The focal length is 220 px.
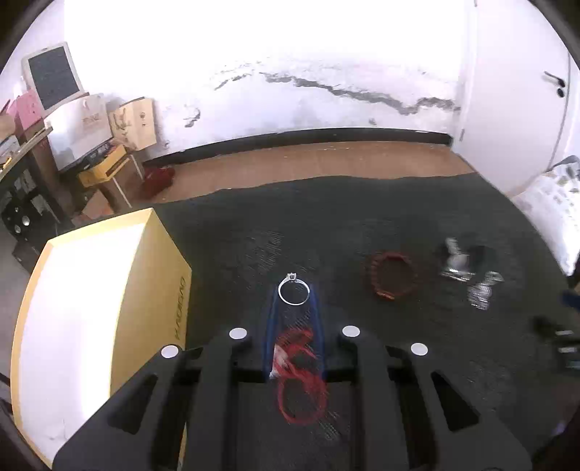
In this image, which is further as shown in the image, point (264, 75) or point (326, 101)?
point (326, 101)

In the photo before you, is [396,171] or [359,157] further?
[359,157]

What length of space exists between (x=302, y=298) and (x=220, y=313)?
0.474 ft

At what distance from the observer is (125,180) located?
1043 mm

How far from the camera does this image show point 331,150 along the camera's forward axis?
4.499 ft

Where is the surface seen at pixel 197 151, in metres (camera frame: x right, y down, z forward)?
(-0.664, -0.594, 1.393)

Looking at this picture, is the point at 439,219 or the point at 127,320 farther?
the point at 439,219

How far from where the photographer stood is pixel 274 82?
1124 mm

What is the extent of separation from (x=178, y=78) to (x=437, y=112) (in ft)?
6.072

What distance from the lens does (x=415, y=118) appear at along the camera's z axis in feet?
4.285

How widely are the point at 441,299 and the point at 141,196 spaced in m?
1.529

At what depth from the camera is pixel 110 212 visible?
0.937 metres

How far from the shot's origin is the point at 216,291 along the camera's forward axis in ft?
0.805

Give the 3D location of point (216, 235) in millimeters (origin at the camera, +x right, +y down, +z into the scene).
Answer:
(-107, 0, 307)

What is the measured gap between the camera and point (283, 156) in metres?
1.350

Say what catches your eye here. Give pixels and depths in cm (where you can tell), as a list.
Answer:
- silver chain (480, 290)
- black watch (460, 259): 22.0 cm
- red cord (301, 384)
- dark patterned cloth (363, 225): 29.8 cm
- yellow box (91, 308)
- silver ring (294, 290)

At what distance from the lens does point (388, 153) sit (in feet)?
4.355

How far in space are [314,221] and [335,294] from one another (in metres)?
0.115
